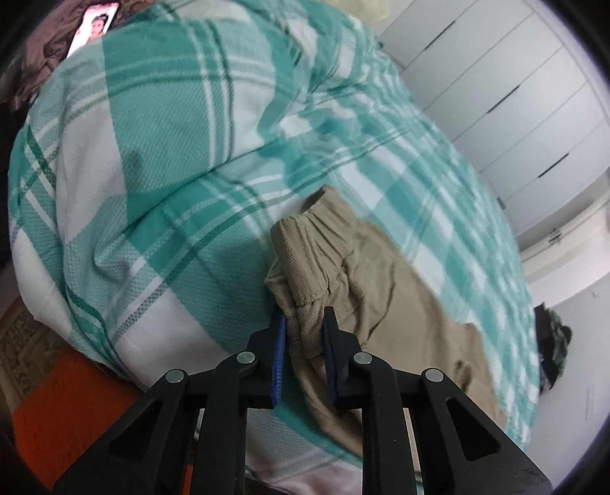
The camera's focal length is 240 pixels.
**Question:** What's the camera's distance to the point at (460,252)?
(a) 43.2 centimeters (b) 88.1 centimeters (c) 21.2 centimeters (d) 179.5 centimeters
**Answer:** (a)

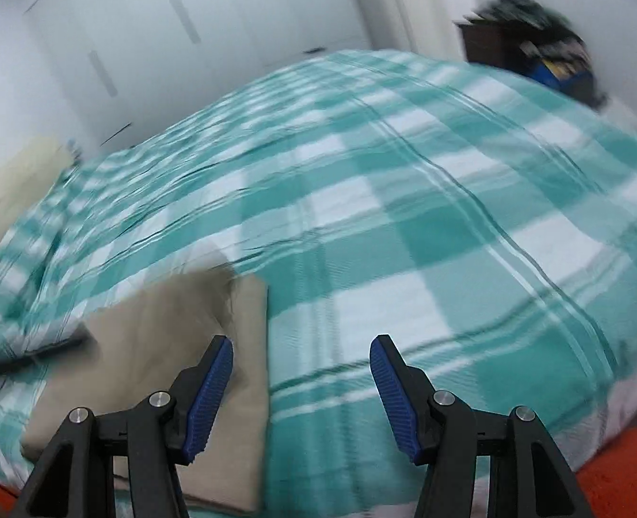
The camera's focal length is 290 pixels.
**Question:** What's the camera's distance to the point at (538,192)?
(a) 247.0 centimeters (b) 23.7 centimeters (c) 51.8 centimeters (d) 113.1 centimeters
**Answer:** (b)

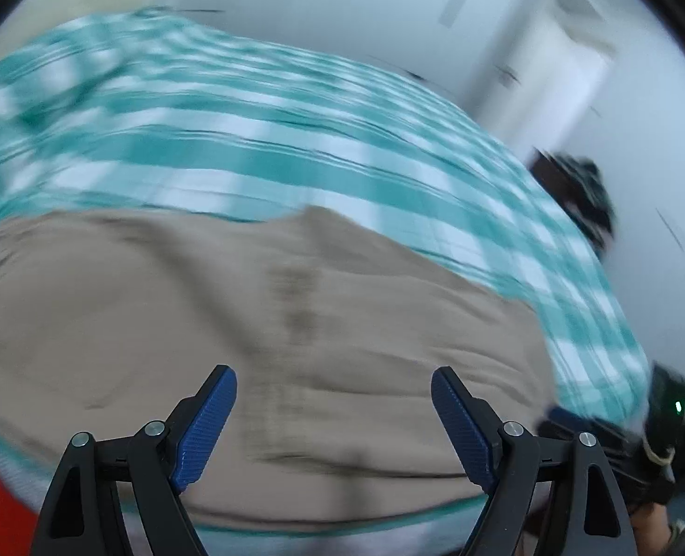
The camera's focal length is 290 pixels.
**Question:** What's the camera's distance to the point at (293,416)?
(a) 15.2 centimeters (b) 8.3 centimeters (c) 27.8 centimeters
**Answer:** (a)

